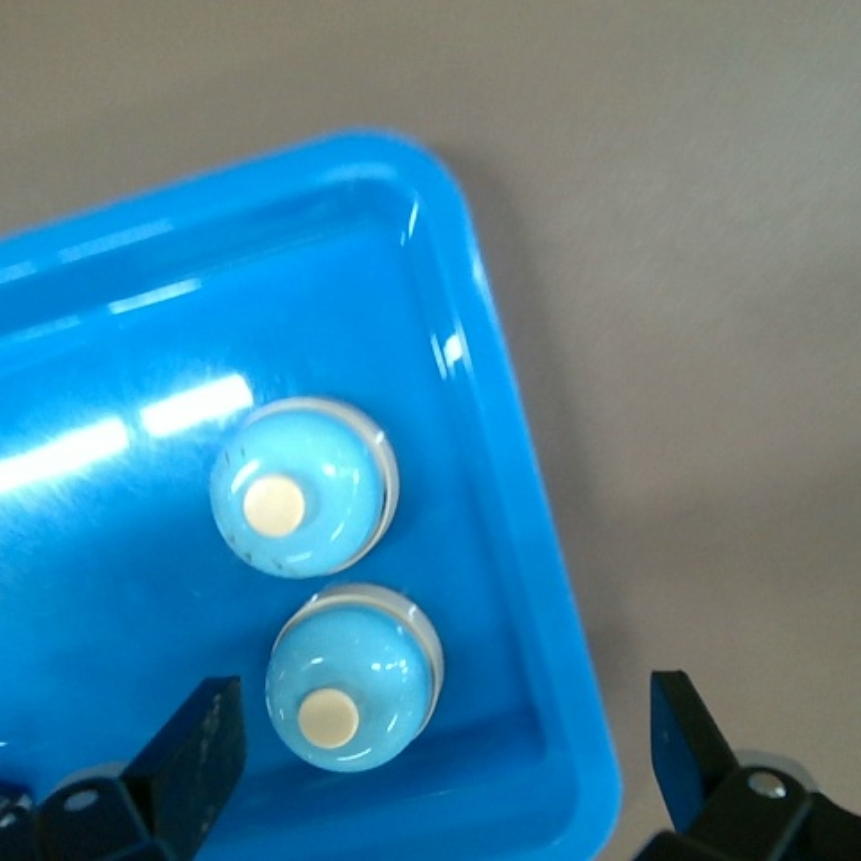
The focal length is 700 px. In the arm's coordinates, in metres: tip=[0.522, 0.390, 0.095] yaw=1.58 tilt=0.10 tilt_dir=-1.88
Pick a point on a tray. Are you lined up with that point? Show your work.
Tray: at (95, 348)
Where the gripper would land: (485, 572)
Gap right in the picture ≈ -0.146 m
Gap up in the picture ≈ 0.084 m
Picture right, in the arm's axes = (cos(yaw), sin(yaw)) = (cos(1.58), sin(1.58)) = (-0.009, 1.000)
Picture up, in the arm's axes = (-sin(yaw), cos(yaw)) = (-1.000, -0.009)
Move = gap right · picture right + gap up · picture up = -0.146 · (-0.009, 1.000) + 0.084 · (-1.000, -0.009) = (-0.083, -0.147) m
Target = tip + move = (0.522, 0.390) + (-0.083, -0.147) = (0.439, 0.243) m
Distance to move = √((-0.083)² + (-0.147)²) = 0.169 m
Lined up (within 0.02 m)? 0.169 ≥ 0.02, so no
